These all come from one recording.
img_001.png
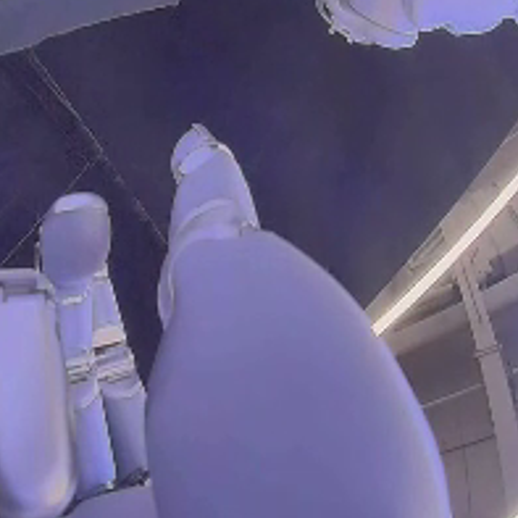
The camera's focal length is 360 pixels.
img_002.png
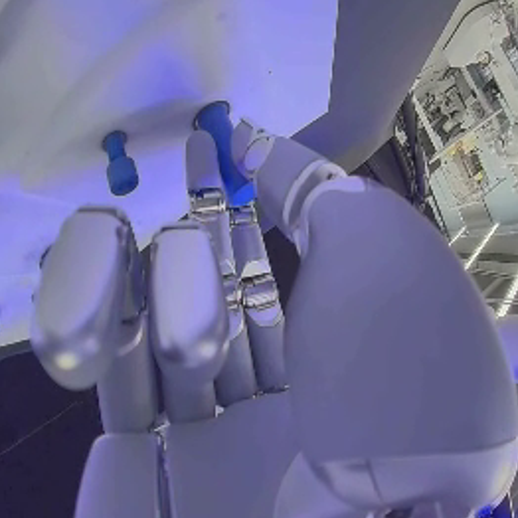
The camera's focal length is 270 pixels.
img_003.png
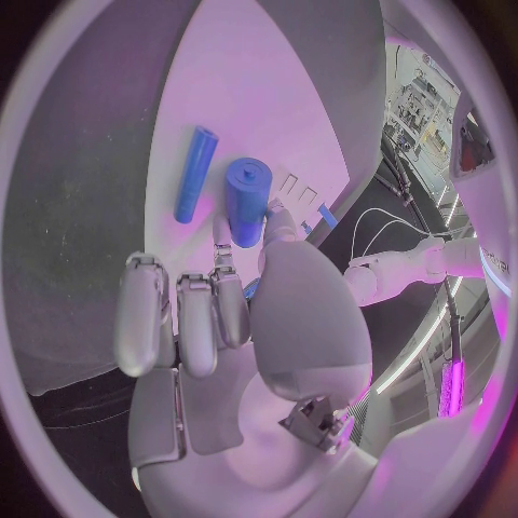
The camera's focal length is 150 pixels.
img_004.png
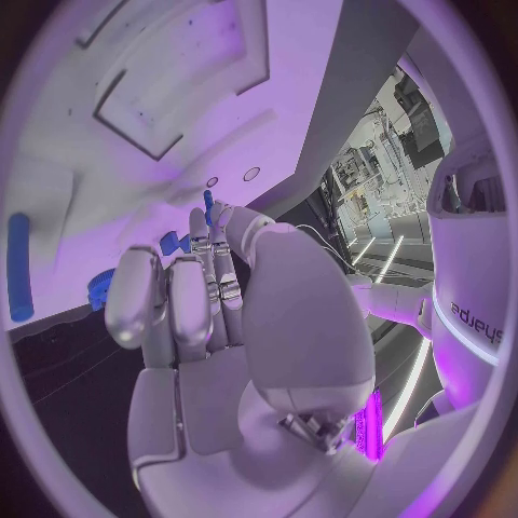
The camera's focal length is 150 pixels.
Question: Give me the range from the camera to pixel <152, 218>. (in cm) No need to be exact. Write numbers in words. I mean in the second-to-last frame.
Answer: nine centimetres

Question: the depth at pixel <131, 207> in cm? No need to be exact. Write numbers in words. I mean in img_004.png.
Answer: nine centimetres

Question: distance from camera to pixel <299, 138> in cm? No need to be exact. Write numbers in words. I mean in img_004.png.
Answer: fifteen centimetres

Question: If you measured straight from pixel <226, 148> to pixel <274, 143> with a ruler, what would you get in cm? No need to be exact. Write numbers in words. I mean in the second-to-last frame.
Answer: four centimetres

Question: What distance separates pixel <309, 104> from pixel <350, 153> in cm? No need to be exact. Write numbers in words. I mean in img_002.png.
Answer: twenty-seven centimetres

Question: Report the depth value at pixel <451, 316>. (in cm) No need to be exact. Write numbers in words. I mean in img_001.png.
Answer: two hundred eighty-six centimetres

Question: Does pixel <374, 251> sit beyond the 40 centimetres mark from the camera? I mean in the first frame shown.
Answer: yes

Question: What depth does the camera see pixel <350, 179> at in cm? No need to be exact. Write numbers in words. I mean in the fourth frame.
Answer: three hundred four centimetres

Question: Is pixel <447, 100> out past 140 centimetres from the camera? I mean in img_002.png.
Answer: yes

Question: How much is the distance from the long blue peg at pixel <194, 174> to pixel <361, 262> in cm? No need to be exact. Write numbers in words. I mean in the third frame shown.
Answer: forty-five centimetres

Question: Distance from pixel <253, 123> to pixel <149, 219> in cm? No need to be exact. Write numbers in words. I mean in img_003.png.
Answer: nine centimetres

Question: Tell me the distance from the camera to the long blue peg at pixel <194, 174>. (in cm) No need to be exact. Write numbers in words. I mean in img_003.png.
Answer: seven centimetres

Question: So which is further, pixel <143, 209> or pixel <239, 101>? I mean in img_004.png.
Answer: pixel <143, 209>

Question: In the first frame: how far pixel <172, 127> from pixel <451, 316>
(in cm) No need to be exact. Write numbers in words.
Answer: two hundred eighty-one centimetres

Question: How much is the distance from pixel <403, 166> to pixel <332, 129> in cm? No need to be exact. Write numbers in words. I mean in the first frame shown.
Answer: twenty-two centimetres

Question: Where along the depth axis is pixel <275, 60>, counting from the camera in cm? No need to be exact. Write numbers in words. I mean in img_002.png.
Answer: thirteen centimetres

